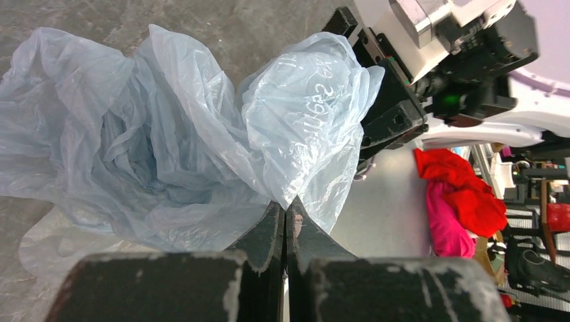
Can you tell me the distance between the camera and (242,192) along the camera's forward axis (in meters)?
0.15

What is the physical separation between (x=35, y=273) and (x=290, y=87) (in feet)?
0.86

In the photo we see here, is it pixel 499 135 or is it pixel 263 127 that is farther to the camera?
pixel 499 135

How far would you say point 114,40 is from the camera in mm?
295

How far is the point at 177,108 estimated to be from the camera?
0.562 feet

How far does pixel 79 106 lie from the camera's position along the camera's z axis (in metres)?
0.18

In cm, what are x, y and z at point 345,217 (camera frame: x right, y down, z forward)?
(10.3, 10.3, 53.5)

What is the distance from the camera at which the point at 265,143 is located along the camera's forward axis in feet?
0.44

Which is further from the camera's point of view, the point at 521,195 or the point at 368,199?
the point at 521,195

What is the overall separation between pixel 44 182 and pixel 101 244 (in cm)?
8.4

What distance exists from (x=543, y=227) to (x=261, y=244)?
341.9 centimetres

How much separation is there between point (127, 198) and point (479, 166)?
1323 mm

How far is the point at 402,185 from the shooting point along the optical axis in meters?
0.71

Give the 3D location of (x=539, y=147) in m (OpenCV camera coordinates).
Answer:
(0.390, -0.023, 0.449)

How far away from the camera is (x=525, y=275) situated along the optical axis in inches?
121.76

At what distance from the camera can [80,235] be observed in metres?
0.26

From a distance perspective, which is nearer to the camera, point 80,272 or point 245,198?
point 80,272

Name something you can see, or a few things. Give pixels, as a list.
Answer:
- bag (201,141)
